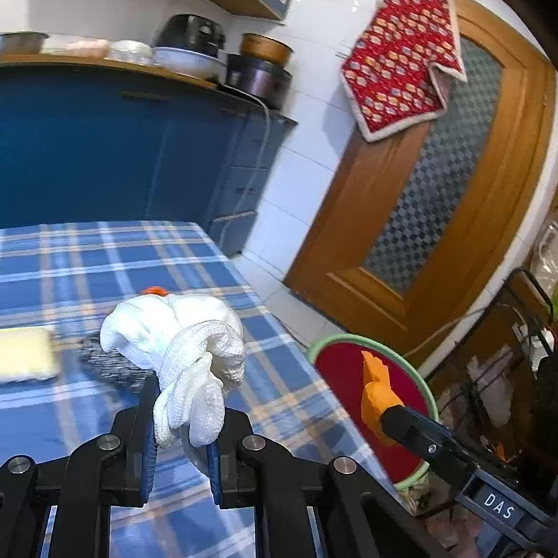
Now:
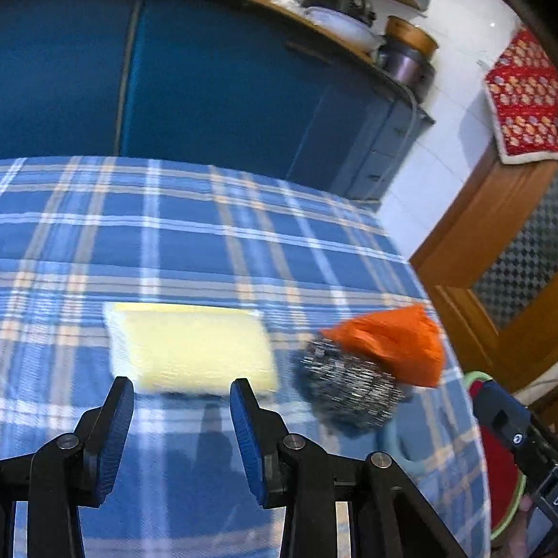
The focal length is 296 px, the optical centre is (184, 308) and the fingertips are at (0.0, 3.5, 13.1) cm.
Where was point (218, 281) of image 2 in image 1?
[30, 311]
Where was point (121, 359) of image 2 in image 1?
out of view
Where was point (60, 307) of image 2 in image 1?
out of view
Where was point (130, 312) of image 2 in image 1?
out of view
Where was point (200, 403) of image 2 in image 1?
[15, 389]
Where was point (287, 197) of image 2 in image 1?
[103, 235]
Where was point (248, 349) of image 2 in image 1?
[35, 348]
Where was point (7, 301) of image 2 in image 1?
out of view
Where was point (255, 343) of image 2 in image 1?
[40, 344]
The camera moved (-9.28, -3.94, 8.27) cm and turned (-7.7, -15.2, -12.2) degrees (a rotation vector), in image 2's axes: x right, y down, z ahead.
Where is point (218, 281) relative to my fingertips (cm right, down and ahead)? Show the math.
Same point in image 1: (30, 311)
Lens distortion: too large to triangulate
Estimated depth ≈ 20.3 cm
Right of the camera = (x - centre x) * depth / focal length = (218 - 184) * 20.3 / 296 = 2.3 cm
Down from the camera = (y - centre y) * depth / focal length = (281 - 308) * 20.3 / 296 = -1.9 cm
Offset = (right, down, depth) - fingertips = (2.3, -1.9, 20.3) - (0.0, 3.5, 13.1) = (2.3, -5.4, 7.2) cm
Between the fingers? no
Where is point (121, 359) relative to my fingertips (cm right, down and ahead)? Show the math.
Same point in image 1: out of view, so can't triangulate
Estimated depth ≈ 14.1 cm
Right of the camera = (x - centre x) * depth / focal length = (121 - 184) * 14.1 / 296 = -3.0 cm
Down from the camera = (y - centre y) * depth / focal length = (359 - 308) * 14.1 / 296 = 2.4 cm
Offset = (right, down, depth) - fingertips = (-3.0, 2.4, 14.1) - (0.0, 3.5, 13.1) = (-3.0, -1.1, 1.0) cm
Between the fingers? maybe
